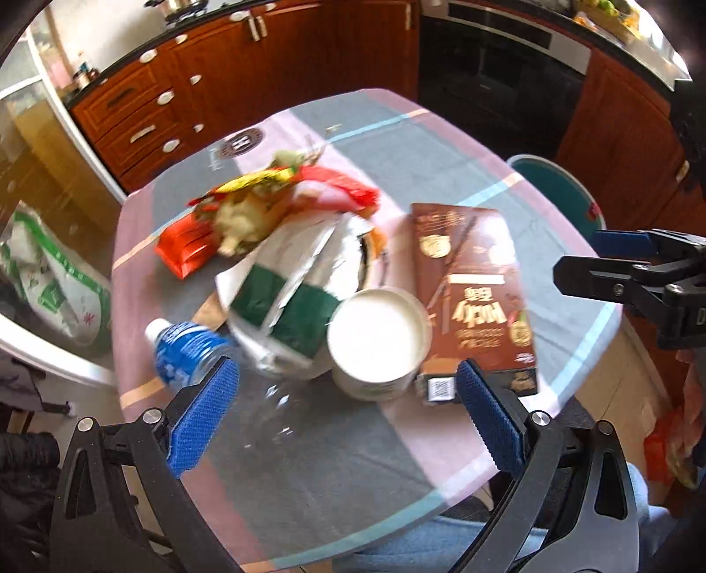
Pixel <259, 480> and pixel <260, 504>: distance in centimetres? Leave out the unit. 2.6
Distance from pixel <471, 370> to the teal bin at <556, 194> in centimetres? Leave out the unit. 55.9
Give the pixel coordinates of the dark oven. <499, 79>
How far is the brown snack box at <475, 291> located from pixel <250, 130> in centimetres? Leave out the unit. 47.0
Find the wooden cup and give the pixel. no wooden cup visible
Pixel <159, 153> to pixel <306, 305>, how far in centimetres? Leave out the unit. 124.2
